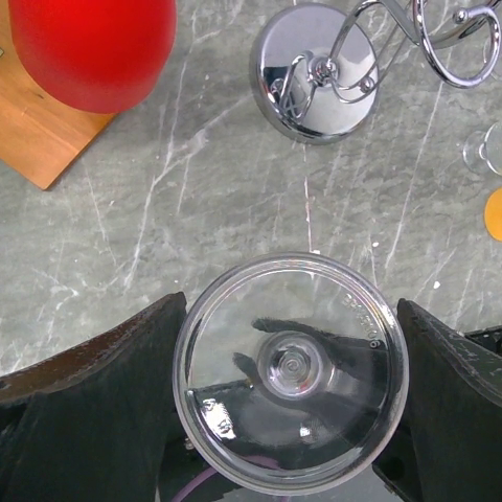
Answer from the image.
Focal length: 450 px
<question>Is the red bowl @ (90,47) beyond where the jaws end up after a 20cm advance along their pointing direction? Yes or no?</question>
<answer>No</answer>
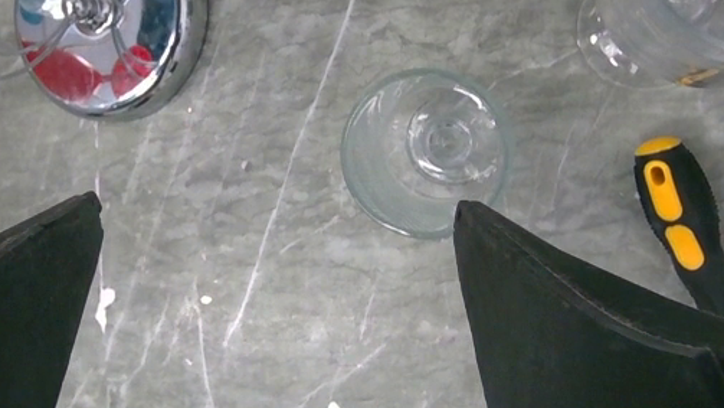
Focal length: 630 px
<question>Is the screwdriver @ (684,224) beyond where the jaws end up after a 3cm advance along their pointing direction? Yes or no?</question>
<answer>Yes</answer>
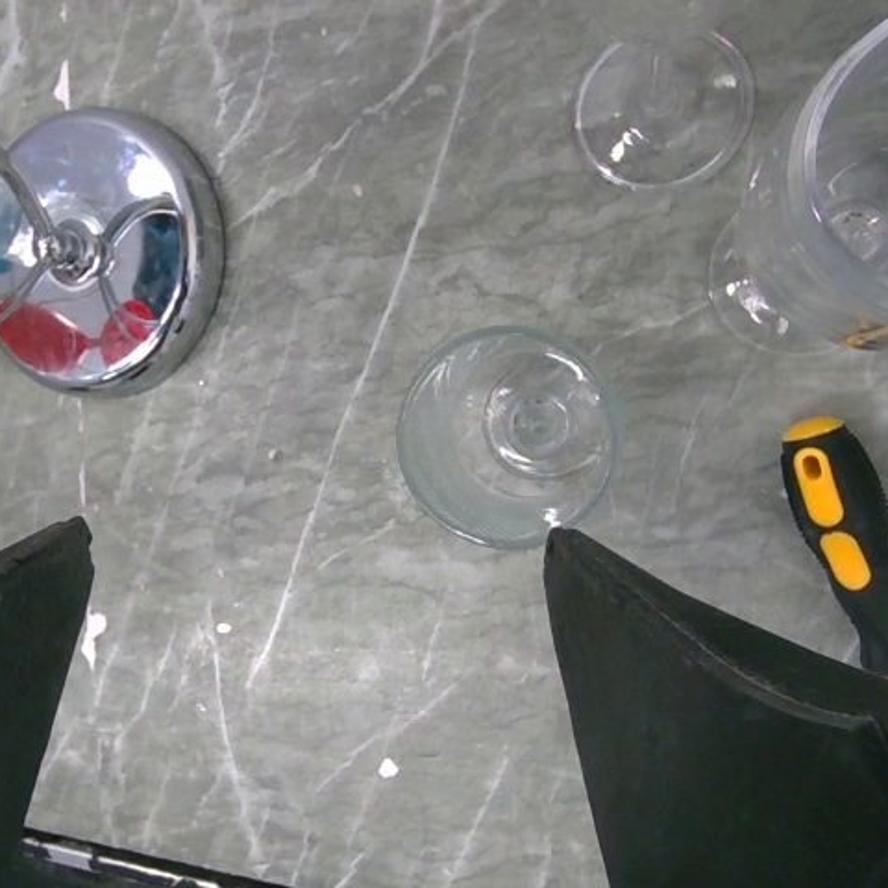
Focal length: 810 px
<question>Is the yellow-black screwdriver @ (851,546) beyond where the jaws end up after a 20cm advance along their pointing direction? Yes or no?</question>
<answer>No</answer>
